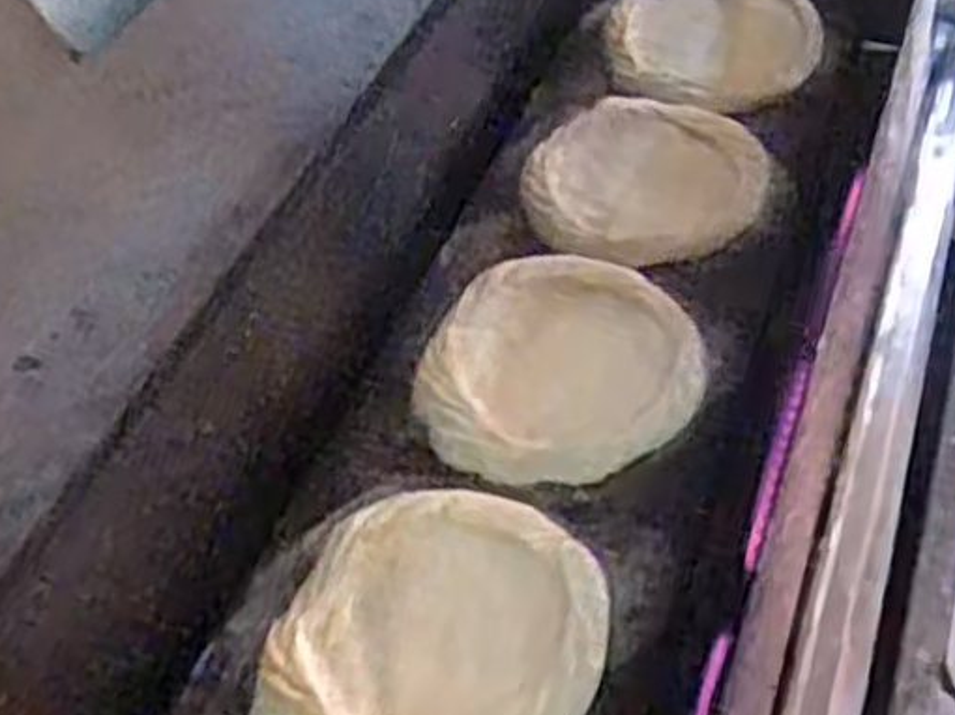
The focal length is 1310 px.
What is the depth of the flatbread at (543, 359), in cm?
67.4
